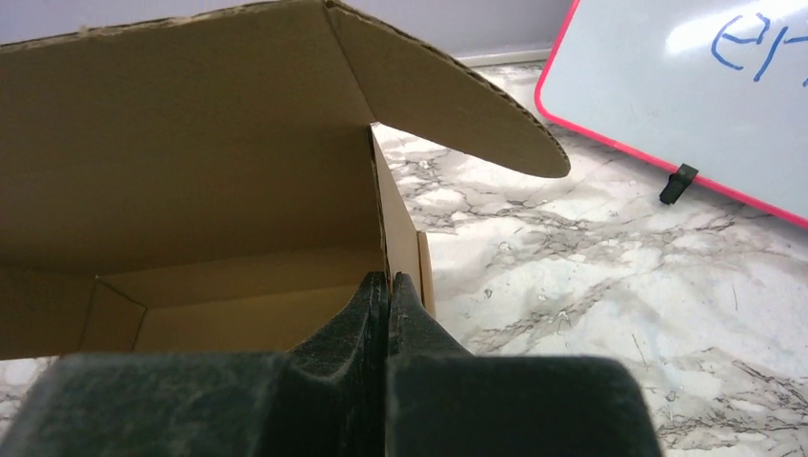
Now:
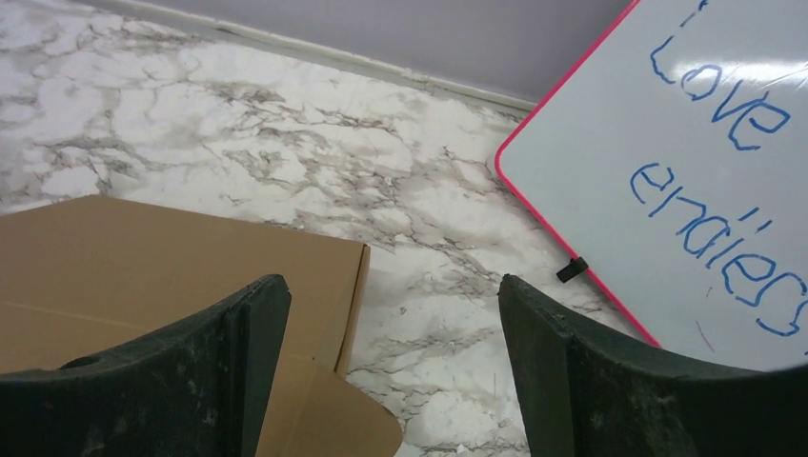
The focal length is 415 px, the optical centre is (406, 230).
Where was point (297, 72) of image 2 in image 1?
hidden
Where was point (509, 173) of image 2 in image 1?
[558, 112]
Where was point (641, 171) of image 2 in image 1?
[722, 34]
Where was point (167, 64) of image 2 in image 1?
hidden
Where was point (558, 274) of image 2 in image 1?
[661, 197]
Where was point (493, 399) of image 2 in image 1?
[644, 367]
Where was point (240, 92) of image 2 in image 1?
hidden
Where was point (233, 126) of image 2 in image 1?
hidden
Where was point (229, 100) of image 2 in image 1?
hidden
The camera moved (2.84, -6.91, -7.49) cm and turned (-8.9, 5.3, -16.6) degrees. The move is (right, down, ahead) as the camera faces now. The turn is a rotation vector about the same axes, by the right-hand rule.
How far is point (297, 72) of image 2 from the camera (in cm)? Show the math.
In image 1: hidden, so can't triangulate
Depth ≈ 53.3 cm
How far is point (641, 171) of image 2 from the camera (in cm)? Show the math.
In image 1: (722, 34)
Lens distortion: small
Corrected for the turn = (722, 34) rotated by (8.9, -5.3, 16.6) degrees = (735, 64)
Shift in y = 64 − 171 = -107 px
Pixels from centre = 64 − 230 = -166 px
Depth = (focal length × move down − pixels from centre × move ahead) / shift = (415 × (-6.91) − (-166) × (-7.49)) / (-107) = (-2867.65 − 1243.34) / (-107) = -4110.99 / (-107) = 38.4 cm
